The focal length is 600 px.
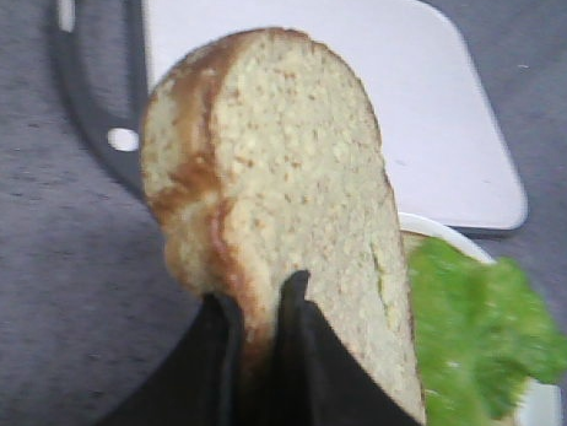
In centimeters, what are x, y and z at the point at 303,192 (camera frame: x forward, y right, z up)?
(14.0, 0.5, 0.5)

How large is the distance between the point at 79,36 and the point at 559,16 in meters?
0.583

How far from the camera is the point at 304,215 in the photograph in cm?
13.8

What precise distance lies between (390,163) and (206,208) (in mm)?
332

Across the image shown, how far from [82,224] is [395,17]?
0.353 metres

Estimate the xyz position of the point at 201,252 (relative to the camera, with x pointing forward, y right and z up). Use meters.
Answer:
(0.118, -0.016, -0.008)

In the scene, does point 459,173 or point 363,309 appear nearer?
point 363,309

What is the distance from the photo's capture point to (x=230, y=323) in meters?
0.107

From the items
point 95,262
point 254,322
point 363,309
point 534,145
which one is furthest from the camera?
point 534,145

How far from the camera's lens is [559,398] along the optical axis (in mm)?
406

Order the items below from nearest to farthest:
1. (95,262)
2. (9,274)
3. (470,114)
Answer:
1. (9,274)
2. (95,262)
3. (470,114)

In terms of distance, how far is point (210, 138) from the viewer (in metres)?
0.117

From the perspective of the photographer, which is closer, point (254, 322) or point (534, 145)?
point (254, 322)

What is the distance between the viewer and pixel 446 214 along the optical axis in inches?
17.16

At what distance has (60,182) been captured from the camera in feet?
1.026

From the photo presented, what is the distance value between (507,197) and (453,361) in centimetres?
19.7

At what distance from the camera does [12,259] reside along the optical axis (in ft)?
0.924

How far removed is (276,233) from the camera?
5.02 inches

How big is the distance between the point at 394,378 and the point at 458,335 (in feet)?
0.620

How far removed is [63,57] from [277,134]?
242 mm

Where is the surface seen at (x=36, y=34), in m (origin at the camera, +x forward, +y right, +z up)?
(0.350, -0.145, 0.104)

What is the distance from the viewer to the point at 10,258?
281 millimetres

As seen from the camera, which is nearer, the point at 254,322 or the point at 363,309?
the point at 254,322
